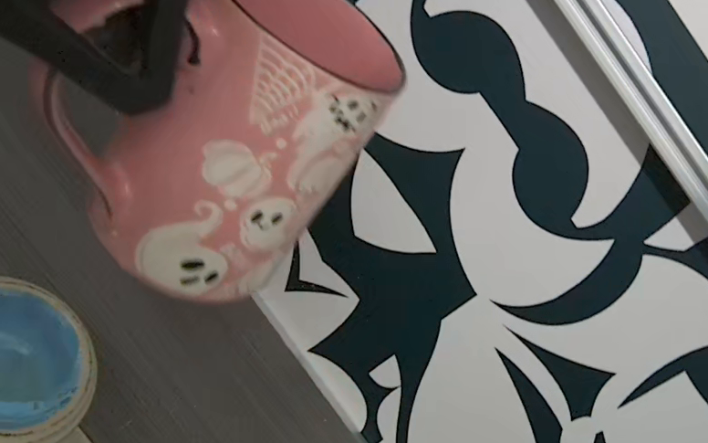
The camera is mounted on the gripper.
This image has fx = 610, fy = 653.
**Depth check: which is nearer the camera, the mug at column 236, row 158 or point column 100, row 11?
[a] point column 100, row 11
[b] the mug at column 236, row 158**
[a] point column 100, row 11

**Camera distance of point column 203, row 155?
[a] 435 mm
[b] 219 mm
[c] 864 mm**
[b] 219 mm

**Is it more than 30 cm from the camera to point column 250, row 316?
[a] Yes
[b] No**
[a] Yes

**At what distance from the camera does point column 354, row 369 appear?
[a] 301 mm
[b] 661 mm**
[b] 661 mm

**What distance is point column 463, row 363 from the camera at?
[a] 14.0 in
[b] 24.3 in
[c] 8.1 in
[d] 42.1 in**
[b] 24.3 in

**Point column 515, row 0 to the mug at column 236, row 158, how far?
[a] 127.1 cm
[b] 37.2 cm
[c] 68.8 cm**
[b] 37.2 cm

